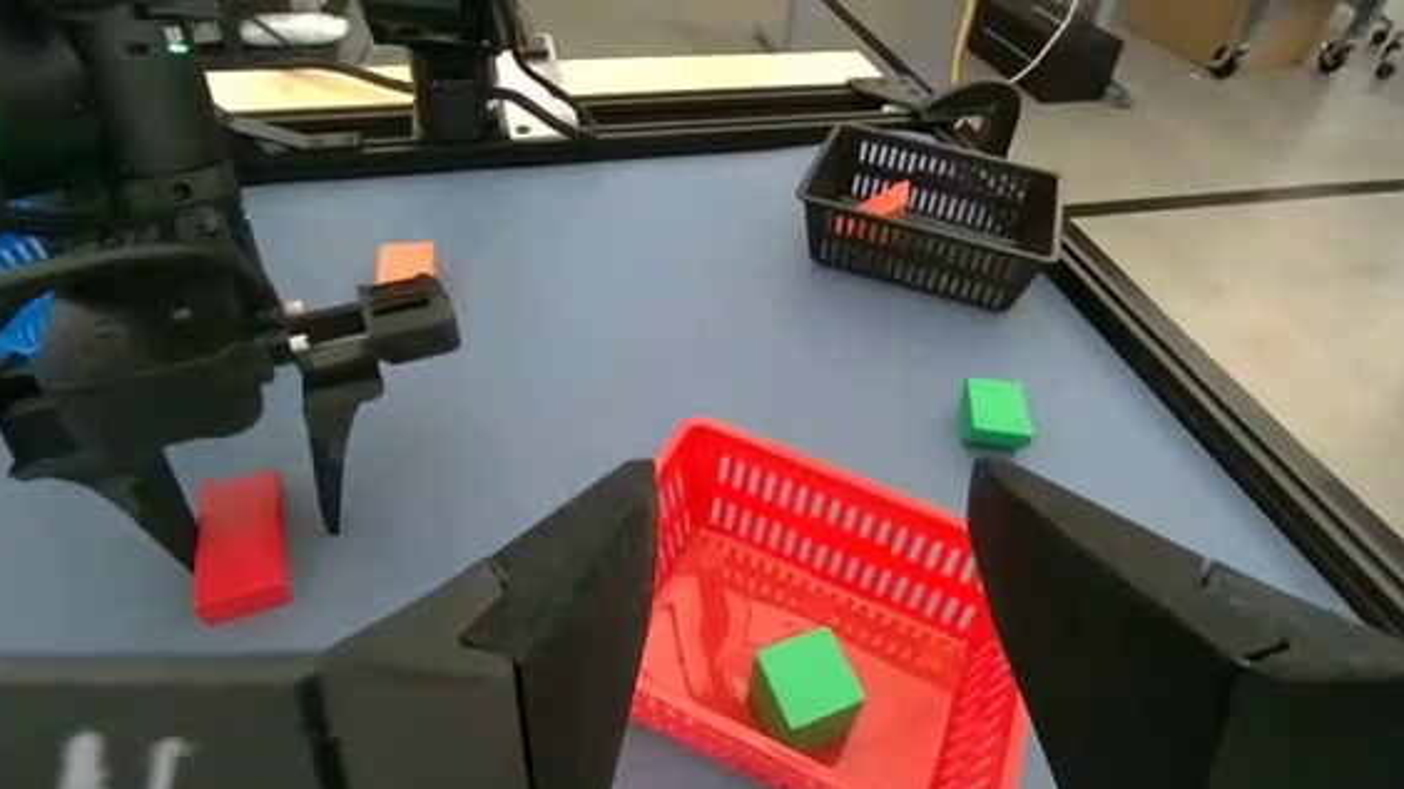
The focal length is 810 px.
| the red tray at pixel 800,548 observed depth | 337 mm |
| the green block at pixel 807,693 observed depth | 272 mm |
| the red block at pixel 242,551 observed depth | 312 mm |
| the red block at pixel 242,551 measured width | 32 mm |
| true distance the red block at pixel 242,551 to the red tray at pixel 800,548 | 221 mm |
